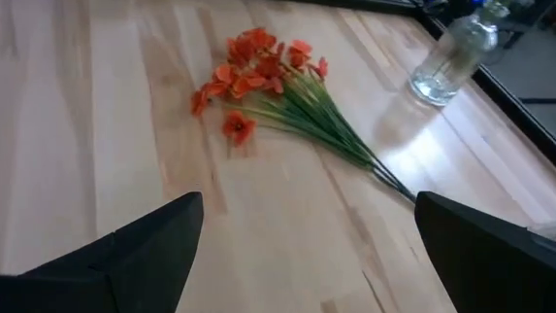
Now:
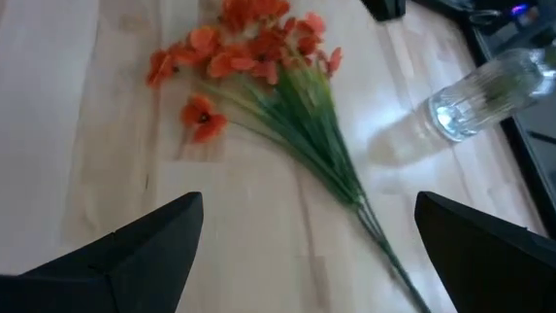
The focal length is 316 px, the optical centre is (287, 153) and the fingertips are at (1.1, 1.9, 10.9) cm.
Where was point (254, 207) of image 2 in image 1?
[293, 181]
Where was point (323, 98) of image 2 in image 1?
[320, 93]
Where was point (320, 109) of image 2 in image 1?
[320, 101]
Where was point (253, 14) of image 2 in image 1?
[253, 49]
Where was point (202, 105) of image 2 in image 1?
[235, 117]
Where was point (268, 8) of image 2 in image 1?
[261, 43]
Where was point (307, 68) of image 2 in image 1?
[302, 76]
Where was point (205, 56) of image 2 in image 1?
[228, 85]
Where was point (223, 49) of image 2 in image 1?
[239, 76]
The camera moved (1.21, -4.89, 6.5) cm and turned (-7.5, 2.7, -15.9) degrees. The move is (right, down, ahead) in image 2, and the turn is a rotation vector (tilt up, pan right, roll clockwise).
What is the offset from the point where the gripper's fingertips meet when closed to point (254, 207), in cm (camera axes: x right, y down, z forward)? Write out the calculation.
Match in image 1: (293, 181)
Lens distortion: small
Without the rotation = (293, 181) rotated by (7.5, -2.7, 15.9) degrees = (276, 139)
Disparity in y = 139 − 207 = -68 px
Pixels from centre = 139 − 153 = -14 px
Depth = (focal length × move down − pixels from centre × move ahead) ÷ disparity = (316 × (-4.89) − (-14) × 6.5) ÷ (-68) = (-1545.24 − (-91)) ÷ (-68) = -1454.24 ÷ (-68) = 21.4 cm
Right of the camera = (x − centre x) × depth ÷ focal length = (254 − 287) × 21.4 ÷ 316 = -2.2 cm
Down from the camera = (y − centre y) × depth ÷ focal length = (207 − 153) × 21.4 ÷ 316 = 3.7 cm
Offset = (right, down, depth) − fingertips = (-2.2, 3.7, 21.4) − (1.1, 1.9, 10.9) = (-3.3, 1.8, 10.5) cm
Between the fingers? no
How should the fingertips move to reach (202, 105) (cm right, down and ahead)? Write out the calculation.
Match in image 1: (235, 117)
Lens distortion: small
Without the rotation = (235, 117) rotated by (7.5, -2.7, 15.9) degrees = (236, 59)
Disparity in y = 59 − 105 = -46 px
Pixels from centre = 59 − 153 = -94 px
Depth = (focal length × move down − pixels from centre × move ahead) ÷ disparity = (316 × (-4.89) − (-94) × 6.5) ÷ (-46) = (-1545.24 − (-611)) ÷ (-46) = -934.24 ÷ (-46) = 20.3 cm
Right of the camera = (x − centre x) × depth ÷ focal length = (202 − 287) × 20.3 ÷ 316 = -5.5 cm
Down from the camera = (y − centre y) × depth ÷ focal length = (105 − 153) × 20.3 ÷ 316 = -3.1 cm
Offset = (right, down, depth) − fingertips = (-5.5, -3.1, 20.3) − (1.1, 1.9, 10.9) = (-6.6, -5.0, 9.4) cm
Between the fingers? no
